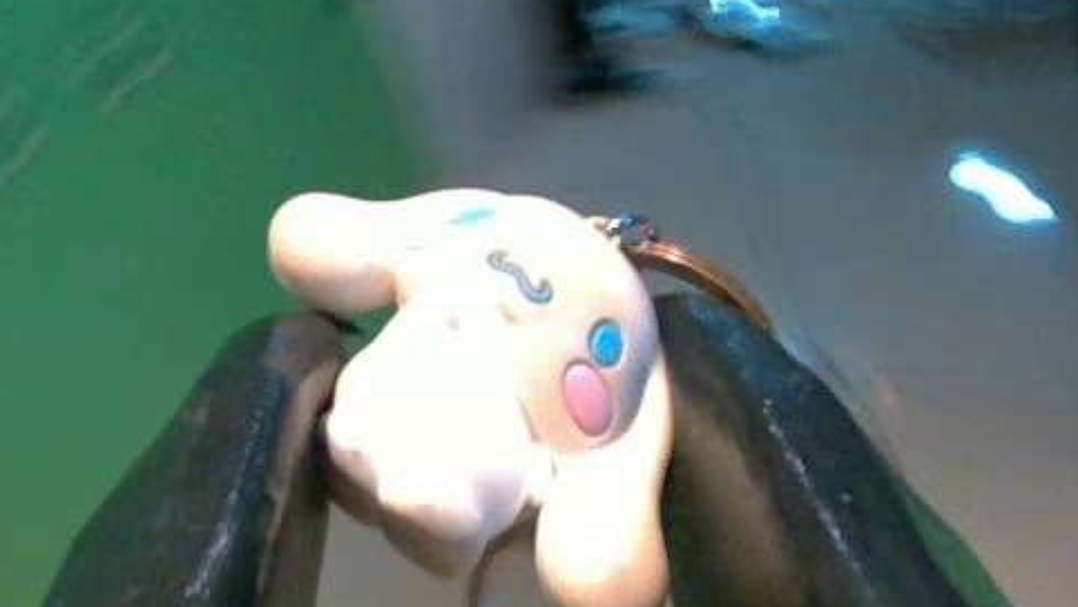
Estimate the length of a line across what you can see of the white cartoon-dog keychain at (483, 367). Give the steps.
True size ≈ 3.8 cm
Edge pixels: (412, 559), (546, 201)
Size in the image = √((546 - 412)² + (559 - 201)²) = 382 px
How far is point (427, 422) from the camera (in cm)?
8.0
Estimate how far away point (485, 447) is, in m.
0.08
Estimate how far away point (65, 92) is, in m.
0.44
